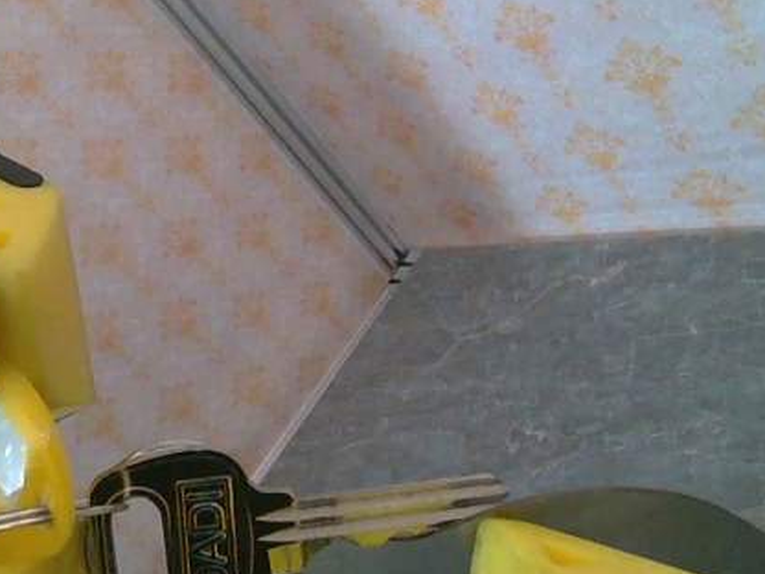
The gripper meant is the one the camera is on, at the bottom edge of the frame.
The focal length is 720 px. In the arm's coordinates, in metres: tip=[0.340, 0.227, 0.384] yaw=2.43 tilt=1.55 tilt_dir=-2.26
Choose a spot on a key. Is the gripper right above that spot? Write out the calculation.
Key: pixel (181, 554)
Spot straight below the gripper: (280, 551)
Offset right in the image ≈ -0.015 m
Offset up in the image ≈ 0.005 m
Image right, in the arm's axes = (cos(yaw), sin(yaw)) = (cos(2.43), sin(2.43)) = (-0.757, 0.653)
Image up, in the arm's axes = (-sin(yaw), cos(yaw)) = (-0.653, -0.757)
Move = offset right · image right + offset up · image up = -0.015 · (-0.757, 0.653) + 0.005 · (-0.653, -0.757) = (0.008, -0.014) m
Target = tip + move = (0.340, 0.227) + (0.008, -0.014) = (0.348, 0.213) m
Length of the move = √(0.008² + (-0.014)²) = 0.016 m
Lined up (within 0.02 m)? 0.016 < 0.02, so yes
